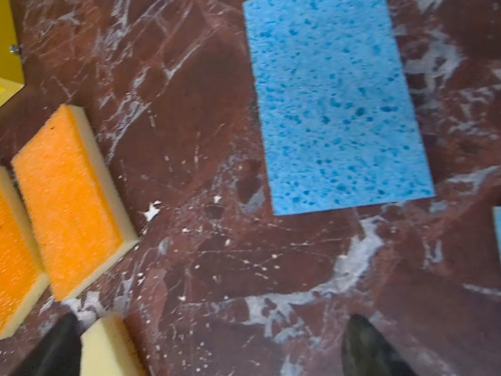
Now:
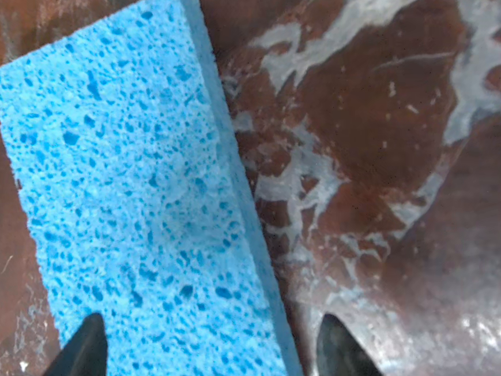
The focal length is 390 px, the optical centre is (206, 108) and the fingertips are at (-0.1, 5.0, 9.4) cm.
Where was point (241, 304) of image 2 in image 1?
[397, 113]
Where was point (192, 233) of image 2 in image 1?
[368, 76]
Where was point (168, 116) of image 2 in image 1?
[360, 14]
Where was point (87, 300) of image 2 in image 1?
[290, 124]
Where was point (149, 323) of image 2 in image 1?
[332, 133]
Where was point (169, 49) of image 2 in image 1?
out of view
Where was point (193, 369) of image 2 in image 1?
[359, 159]
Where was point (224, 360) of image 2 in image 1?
[382, 150]
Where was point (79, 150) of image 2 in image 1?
[299, 38]
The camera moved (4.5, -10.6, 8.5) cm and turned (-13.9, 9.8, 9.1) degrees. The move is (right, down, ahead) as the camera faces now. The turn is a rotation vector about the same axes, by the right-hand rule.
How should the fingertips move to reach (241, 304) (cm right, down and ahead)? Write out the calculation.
In image 1: (397, 113)
Lens distortion: small
Without the rotation = (397, 113) rotated by (13.9, -9.8, -9.1) degrees = (316, -5)
Parallax in y = -5 − 304 = -309 px
Pixels from centre = -5 − 108 = -113 px
Depth = (focal length × move down − pixels from centre × move ahead) / parallax = (390 × (-10.6) − (-113) × 8.5) / (-309) = (-4134 − (-960.5)) / (-309) = -3173.5 / (-309) = 10.3 cm
Right of the camera ≈ 0.9 cm
Down from the camera ≈ 4.8 cm
From the fingertips = (right, down, depth) − fingertips = (0.9, 4.8, 10.3) − (-0.1, 5.0, 9.4) = (1.0, -0.2, 0.9) cm
Is that point where the fingertips would close? maybe
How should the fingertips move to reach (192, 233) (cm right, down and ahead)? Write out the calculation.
In image 1: (368, 76)
Lens distortion: small
Without the rotation = (368, 76) rotated by (13.9, -9.8, -9.1) degrees = (287, -39)
Parallax in y = -39 − 233 = -272 px
Pixels from centre = -39 − 108 = -147 px
Depth = (focal length × move down − pixels from centre × move ahead) / parallax = (390 × (-10.6) − (-147) × 8.5) / (-272) = (-4134 − (-1249.5)) / (-272) = -2884.5 / (-272) = 10.6 cm
Right of the camera ≈ -0.4 cm
Down from the camera ≈ 3.2 cm
From the fingertips = (right, down, depth) − fingertips = (-0.4, 3.2, 10.6) − (-0.1, 5.0, 9.4) = (-0.3, -1.8, 1.2) cm
Is that point where the fingertips would close? no
